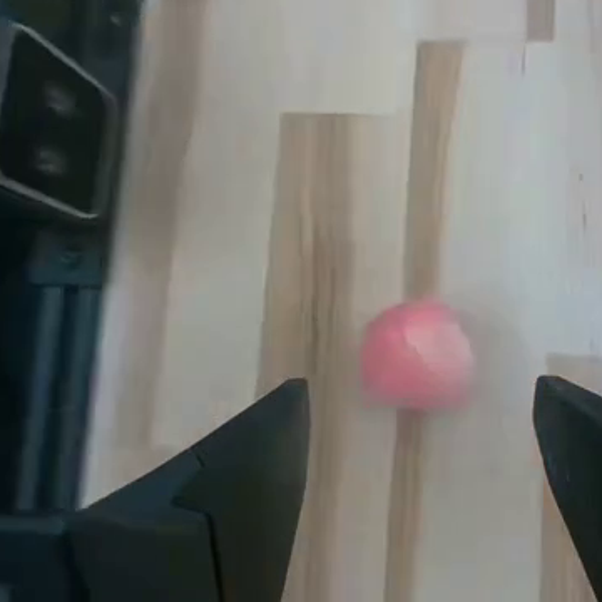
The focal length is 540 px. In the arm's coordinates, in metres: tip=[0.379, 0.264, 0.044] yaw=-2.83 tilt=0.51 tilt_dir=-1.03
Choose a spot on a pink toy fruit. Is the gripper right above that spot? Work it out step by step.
Pink toy fruit: at (417, 355)
Going straight down, the gripper lands at: (427, 392)
Offset right in the picture ≈ -0.002 m
Offset up in the picture ≈ 0.009 m
Picture right, in the arm's axes = (cos(yaw), sin(yaw)) = (cos(-2.83), sin(-2.83)) = (-0.952, -0.307)
Picture up, in the arm's axes = (-sin(yaw), cos(yaw)) = (0.307, -0.952)
Move = offset right × picture right + offset up × picture up = -0.002 × (-0.952, -0.307) + 0.009 × (0.307, -0.952) = (0.005, -0.008) m
New position = tip + move = (0.379, 0.264) + (0.005, -0.008) = (0.384, 0.256) m
Length of the move = √(0.005² + (-0.008)²) = 0.009 m
Lined up (within 0.02 m)? 0.009 < 0.02, so yes
